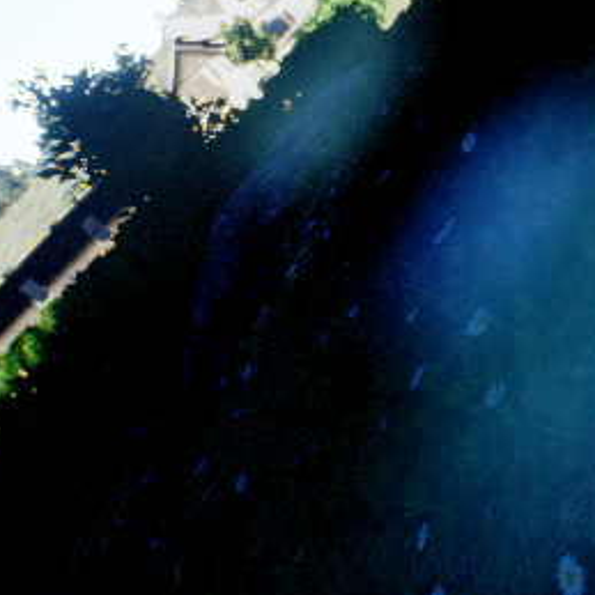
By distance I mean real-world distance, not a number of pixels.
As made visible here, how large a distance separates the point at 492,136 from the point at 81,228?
124 feet

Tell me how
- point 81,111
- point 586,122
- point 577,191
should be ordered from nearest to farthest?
point 577,191
point 586,122
point 81,111

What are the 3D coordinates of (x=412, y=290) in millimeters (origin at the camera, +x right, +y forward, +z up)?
(347, 2231, 23)

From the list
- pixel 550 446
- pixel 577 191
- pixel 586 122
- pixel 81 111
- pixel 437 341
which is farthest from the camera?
pixel 81 111

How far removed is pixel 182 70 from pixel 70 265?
11243 mm

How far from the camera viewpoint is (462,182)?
216 cm

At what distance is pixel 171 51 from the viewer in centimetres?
3600

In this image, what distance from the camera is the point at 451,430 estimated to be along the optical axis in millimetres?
1708

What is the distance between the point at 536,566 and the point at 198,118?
11.4 metres

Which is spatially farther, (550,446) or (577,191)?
(577,191)

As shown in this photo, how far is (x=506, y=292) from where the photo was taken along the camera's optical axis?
5.85 ft

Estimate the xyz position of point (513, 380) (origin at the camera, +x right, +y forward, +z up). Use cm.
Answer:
(47, 161, -18)

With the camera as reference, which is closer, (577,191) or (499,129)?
(577,191)

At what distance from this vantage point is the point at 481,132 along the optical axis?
7.31ft

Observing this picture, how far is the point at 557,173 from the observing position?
1.59m

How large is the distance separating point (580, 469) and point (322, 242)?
9.48ft

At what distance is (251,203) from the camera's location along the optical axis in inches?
394

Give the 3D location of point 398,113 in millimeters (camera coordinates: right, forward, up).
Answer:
(465, 3327, 853)

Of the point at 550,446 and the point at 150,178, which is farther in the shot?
the point at 150,178

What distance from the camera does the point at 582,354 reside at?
1.43 metres

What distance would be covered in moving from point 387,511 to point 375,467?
0.13 meters

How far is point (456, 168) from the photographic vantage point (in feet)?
7.44

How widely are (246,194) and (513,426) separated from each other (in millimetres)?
8790
